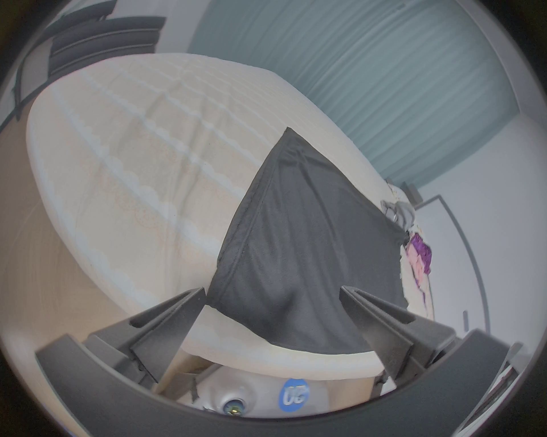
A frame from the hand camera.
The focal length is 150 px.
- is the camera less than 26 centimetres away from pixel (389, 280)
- no
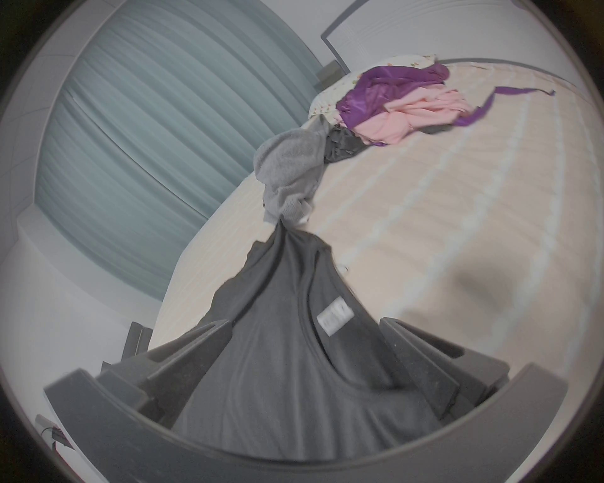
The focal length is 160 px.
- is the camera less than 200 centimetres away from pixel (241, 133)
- yes
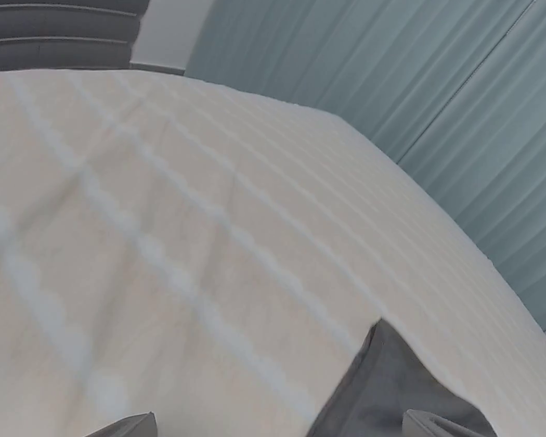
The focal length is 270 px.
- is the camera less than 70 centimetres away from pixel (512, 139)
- no
